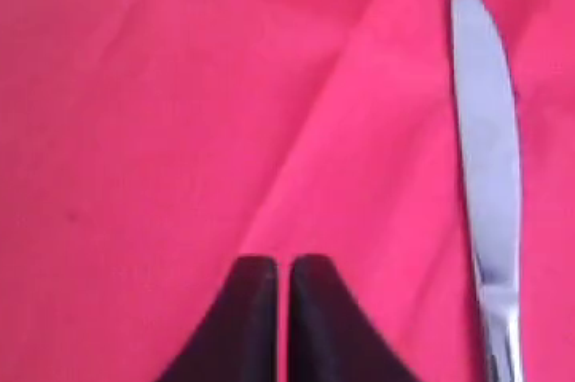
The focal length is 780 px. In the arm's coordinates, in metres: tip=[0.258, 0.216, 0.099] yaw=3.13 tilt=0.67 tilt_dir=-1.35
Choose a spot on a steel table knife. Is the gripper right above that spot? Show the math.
Steel table knife: pixel (486, 158)
Spot straight below the gripper: (338, 317)
Error right in the image: about 0.045 m
Error up in the image: about 0.048 m
Image right, in the arm's axes = (cos(yaw), sin(yaw)) = (cos(3.13), sin(3.13)) = (-1.000, 0.012)
Image up, in the arm's axes = (-sin(yaw), cos(yaw)) = (-0.012, -1.000)
Move = error right * image right + error up * image up = 0.045 * (-1.000, 0.012) + 0.048 * (-0.012, -1.000) = (-0.046, -0.047) m
New position = tip + move = (0.258, 0.216) + (-0.046, -0.047) = (0.212, 0.169) m
Length of the move = sqrt((-0.046)^2 + (-0.047)^2) = 0.066 m
Lined up (within 0.02 m)? 0.066 >= 0.02, so no
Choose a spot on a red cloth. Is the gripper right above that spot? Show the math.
Red cloth: pixel (93, 31)
Spot straight below the gripper: (338, 317)
Error right in the image: about -0.085 m
Error up in the image: about 0.095 m
Image right, in the arm's axes = (cos(yaw), sin(yaw)) = (cos(3.13), sin(3.13)) = (-1.000, 0.012)
Image up, in the arm's axes = (-sin(yaw), cos(yaw)) = (-0.012, -1.000)
Move = error right * image right + error up * image up = -0.085 * (-1.000, 0.012) + 0.095 * (-0.012, -1.000) = (0.084, -0.096) m
New position = tip + move = (0.258, 0.216) + (0.084, -0.096) = (0.342, 0.120) m
Length of the move = sqrt(0.084^2 + (-0.096)^2) = 0.128 m
Lined up (within 0.02 m)? 0.128 >= 0.02, so no
